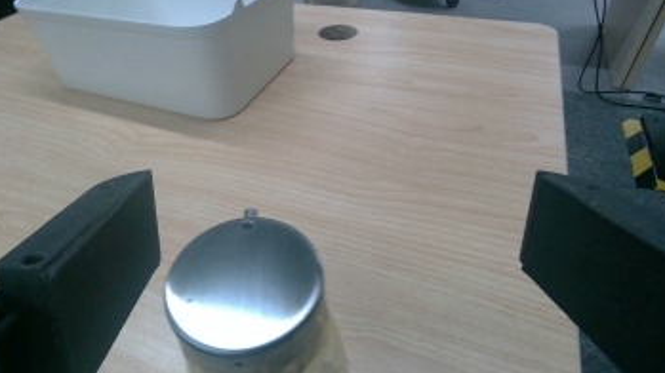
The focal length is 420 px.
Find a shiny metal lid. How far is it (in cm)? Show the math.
Location: (244, 284)
Edge pixels: (175, 332), (321, 266)
Apparent span = √((321 - 175)² + (332 - 266)²) = 160 px
Actual span ≈ 4.7 cm
Depth = focal length · actual span / apparent span = 420 · 4.7 / 160 = 12.3 cm
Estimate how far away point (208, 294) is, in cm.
12.8
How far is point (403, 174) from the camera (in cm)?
31.6
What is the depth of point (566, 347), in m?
0.210
